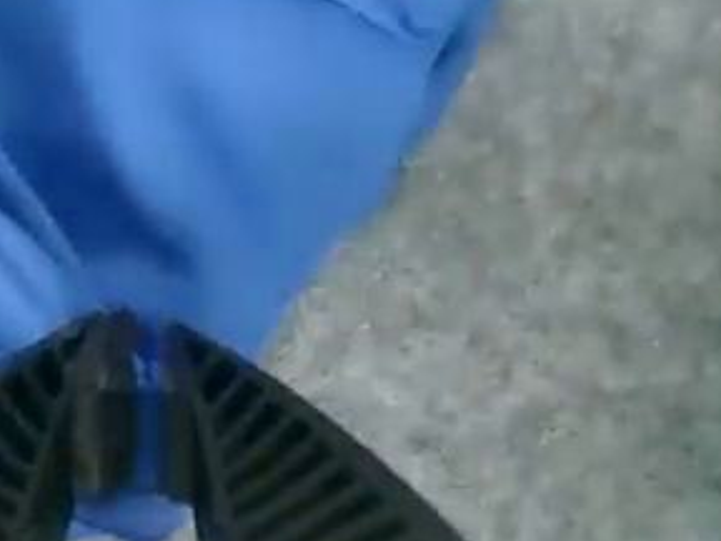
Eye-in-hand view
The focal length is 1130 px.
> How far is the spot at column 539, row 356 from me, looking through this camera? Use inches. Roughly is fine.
It's roughly 8 inches from the lens.
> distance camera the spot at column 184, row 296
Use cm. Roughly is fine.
Approximately 17 centimetres.
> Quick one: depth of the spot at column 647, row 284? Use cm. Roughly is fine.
21 centimetres from the camera.
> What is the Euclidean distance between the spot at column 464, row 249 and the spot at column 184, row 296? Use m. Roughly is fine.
Straight line: 0.05 metres.
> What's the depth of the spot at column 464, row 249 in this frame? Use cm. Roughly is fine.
It's about 20 centimetres away.
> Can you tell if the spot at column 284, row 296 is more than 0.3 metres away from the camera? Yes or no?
No.
